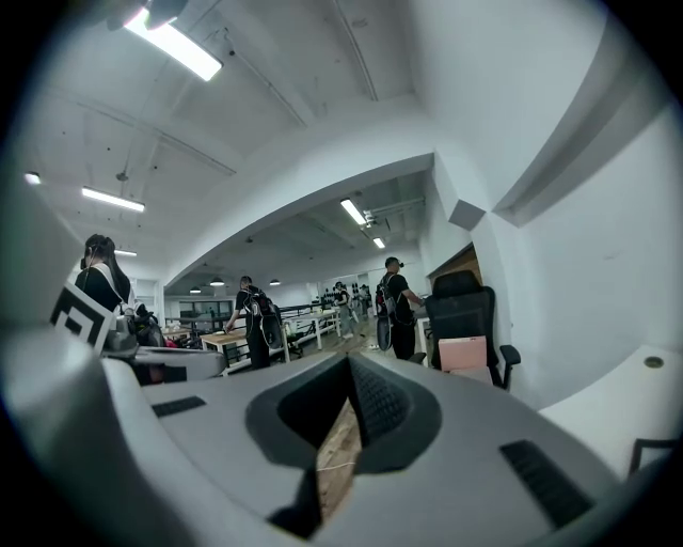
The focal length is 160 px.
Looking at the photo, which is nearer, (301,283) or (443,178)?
(443,178)

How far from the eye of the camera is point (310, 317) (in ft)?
11.933

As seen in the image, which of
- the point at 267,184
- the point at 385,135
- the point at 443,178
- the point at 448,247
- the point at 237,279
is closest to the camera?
the point at 443,178

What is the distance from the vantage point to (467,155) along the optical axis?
2.722 ft

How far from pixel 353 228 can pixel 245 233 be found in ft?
11.110

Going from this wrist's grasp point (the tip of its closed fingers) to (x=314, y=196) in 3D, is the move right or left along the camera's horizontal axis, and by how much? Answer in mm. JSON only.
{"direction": "left", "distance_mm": 316}

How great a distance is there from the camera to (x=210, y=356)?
0.408 feet

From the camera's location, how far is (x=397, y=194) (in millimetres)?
3270

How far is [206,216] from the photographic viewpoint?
8.179 ft

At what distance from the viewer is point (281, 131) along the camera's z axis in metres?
1.809

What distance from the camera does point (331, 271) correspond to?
5.238 meters

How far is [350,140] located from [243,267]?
5897mm

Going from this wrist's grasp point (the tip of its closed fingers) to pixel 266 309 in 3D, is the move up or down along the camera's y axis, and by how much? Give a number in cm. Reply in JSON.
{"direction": "down", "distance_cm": 39.6}

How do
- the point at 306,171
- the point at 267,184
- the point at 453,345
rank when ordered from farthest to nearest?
the point at 267,184 → the point at 306,171 → the point at 453,345

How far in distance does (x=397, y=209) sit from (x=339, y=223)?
180.0 cm

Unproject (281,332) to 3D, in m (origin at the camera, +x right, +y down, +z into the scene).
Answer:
(-0.808, 0.749, 1.848)

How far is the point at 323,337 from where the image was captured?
4.540 m

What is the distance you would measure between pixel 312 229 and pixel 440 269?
3478 millimetres

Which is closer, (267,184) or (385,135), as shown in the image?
(385,135)

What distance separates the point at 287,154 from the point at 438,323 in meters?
2.441

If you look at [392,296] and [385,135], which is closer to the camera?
[385,135]

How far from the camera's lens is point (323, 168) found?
1447mm

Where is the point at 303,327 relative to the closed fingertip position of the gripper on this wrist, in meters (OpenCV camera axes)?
(-1.130, 1.413, 3.976)

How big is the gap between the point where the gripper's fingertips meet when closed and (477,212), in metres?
1.273

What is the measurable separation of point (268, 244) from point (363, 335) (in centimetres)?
392.5

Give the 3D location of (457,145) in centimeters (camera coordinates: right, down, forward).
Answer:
(84.4, -96.4, 88.9)

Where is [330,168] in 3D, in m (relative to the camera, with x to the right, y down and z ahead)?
(-0.158, -1.024, 1.416)
